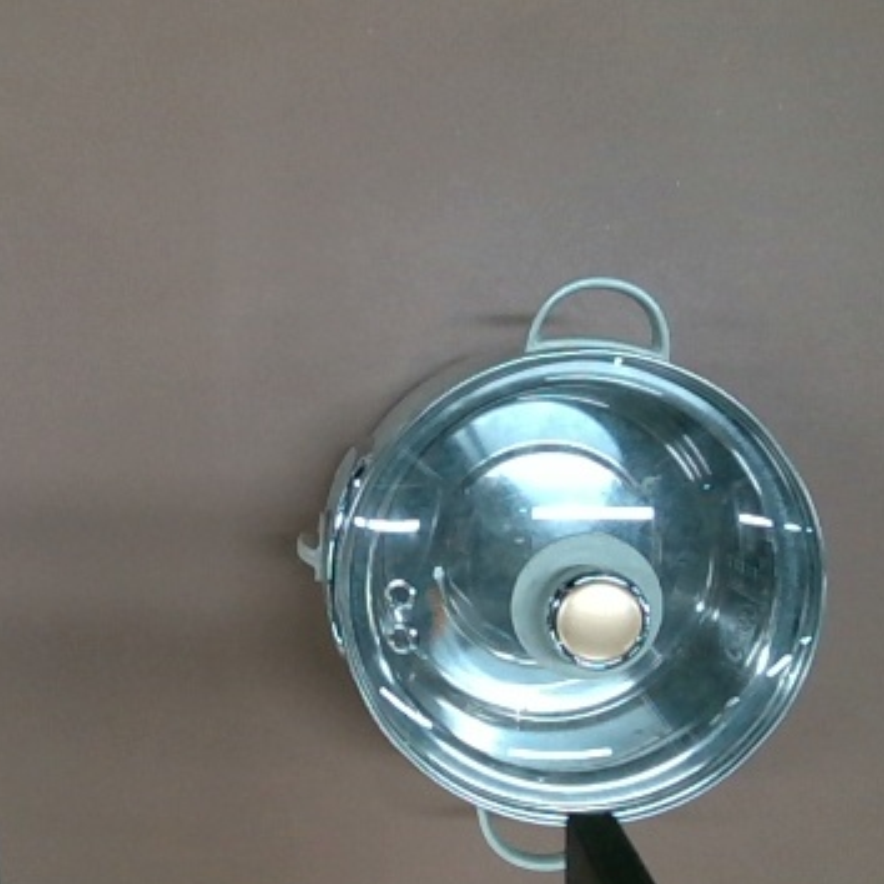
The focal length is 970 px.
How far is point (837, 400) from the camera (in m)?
0.592
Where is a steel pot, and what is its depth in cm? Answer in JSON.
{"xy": [565, 553], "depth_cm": 44.1}
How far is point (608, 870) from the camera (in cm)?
12.8
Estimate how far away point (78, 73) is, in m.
0.594
